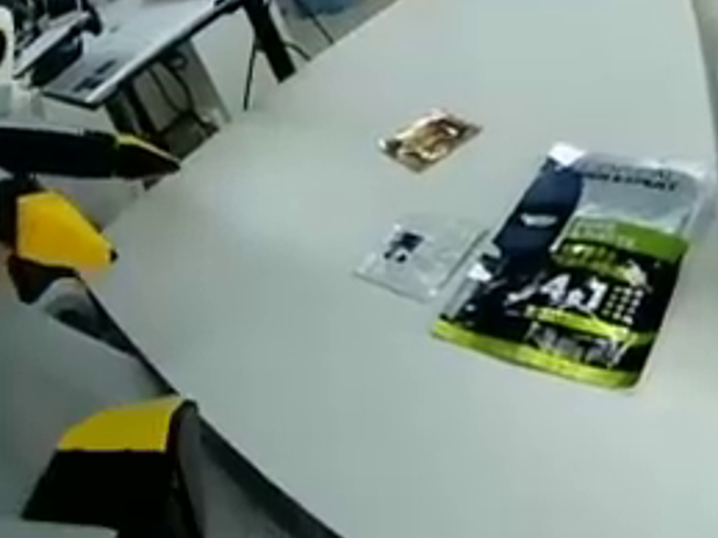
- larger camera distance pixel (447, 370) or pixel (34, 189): Pixel (447, 370)
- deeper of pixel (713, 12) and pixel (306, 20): Pixel (306, 20)
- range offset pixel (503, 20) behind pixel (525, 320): 291 millimeters
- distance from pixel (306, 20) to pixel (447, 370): 3493 millimeters
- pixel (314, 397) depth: 316 millimeters
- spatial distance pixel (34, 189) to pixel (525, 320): 246 millimeters
